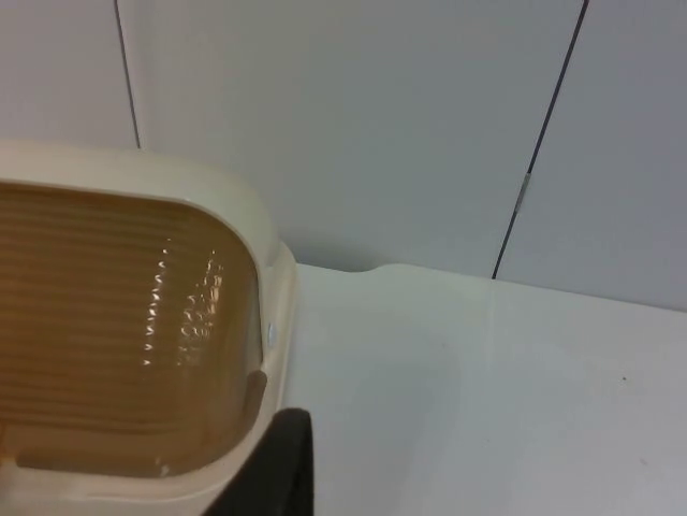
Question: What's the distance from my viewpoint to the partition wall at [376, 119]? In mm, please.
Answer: 624mm

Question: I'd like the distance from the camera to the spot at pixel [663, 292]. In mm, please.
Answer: 713mm

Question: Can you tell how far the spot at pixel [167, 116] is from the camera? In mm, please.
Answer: 660mm

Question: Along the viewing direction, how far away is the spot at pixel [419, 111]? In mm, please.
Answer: 610mm

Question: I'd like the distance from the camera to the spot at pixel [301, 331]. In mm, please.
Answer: 651mm

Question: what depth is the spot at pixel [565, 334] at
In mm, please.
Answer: 681mm

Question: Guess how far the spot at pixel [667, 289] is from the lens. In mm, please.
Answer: 708mm

